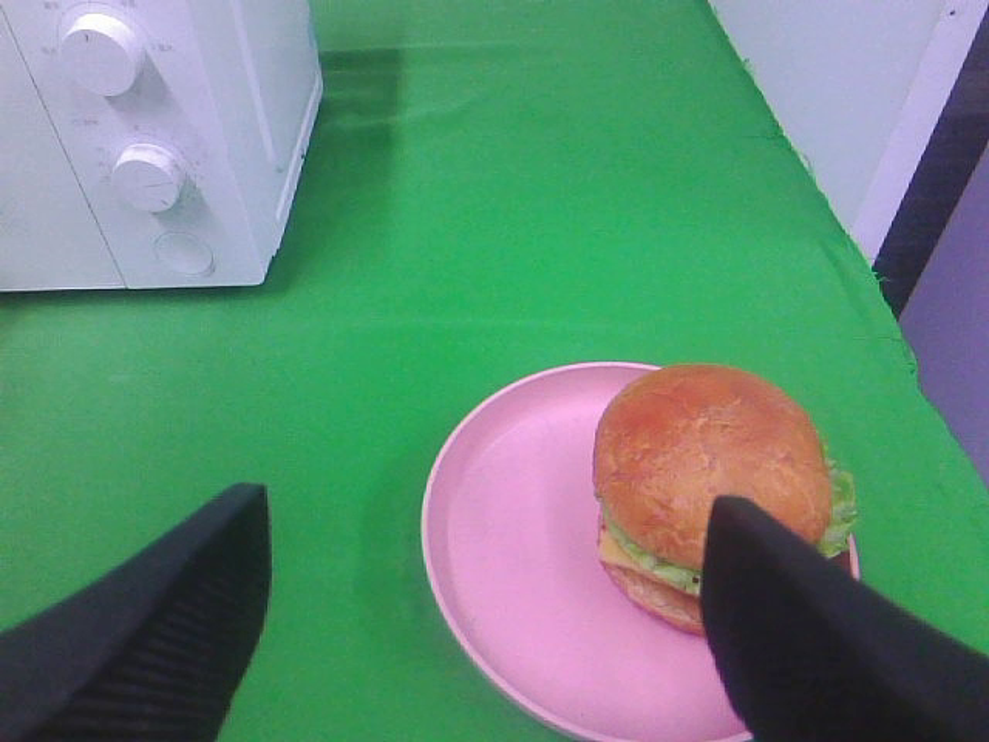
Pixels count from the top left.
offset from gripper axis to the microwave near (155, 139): 0.19 m to the left, 0.02 m up
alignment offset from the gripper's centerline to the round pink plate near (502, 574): 0.01 m to the right, 0.17 m down
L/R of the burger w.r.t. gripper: right
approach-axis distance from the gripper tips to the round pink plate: 0.21 m
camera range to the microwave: 0.45 m
